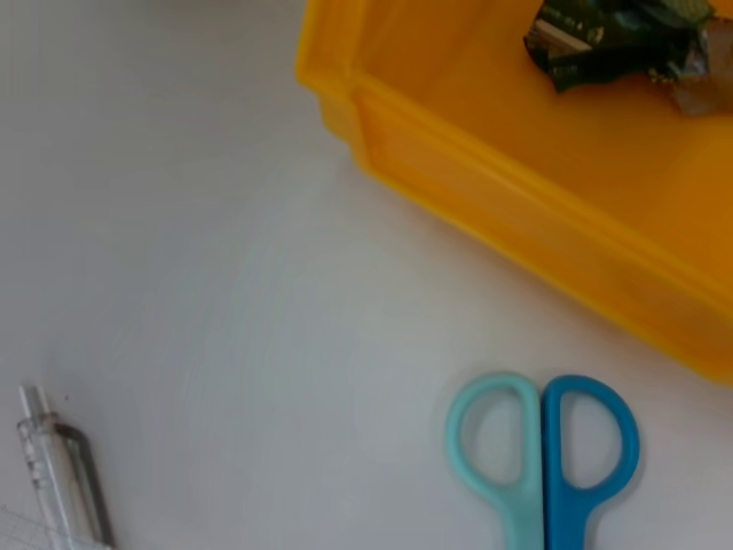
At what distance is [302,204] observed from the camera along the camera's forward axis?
214mm

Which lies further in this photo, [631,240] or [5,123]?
[5,123]

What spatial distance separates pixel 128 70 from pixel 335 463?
14.2 centimetres

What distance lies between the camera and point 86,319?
8.05 inches

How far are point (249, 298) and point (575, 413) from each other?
100 millimetres

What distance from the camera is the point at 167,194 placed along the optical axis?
0.215 meters

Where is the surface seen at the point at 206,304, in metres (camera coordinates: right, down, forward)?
(-0.050, 0.008, 0.206)

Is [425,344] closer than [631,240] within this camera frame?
No

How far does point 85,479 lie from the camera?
0.620ft

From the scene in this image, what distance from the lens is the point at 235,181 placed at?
0.710 ft

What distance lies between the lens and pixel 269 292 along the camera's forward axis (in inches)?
8.13

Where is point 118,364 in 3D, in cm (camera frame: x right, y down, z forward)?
(-7.3, 2.5, 20.1)

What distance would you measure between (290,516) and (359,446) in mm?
26

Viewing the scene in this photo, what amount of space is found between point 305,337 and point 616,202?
0.104 m

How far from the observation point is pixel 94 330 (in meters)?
0.203

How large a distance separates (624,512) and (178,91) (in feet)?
0.603

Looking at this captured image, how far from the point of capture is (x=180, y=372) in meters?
0.200

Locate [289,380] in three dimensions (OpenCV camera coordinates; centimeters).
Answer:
(-2.4, 3.0, 19.9)

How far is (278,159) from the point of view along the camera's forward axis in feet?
0.717
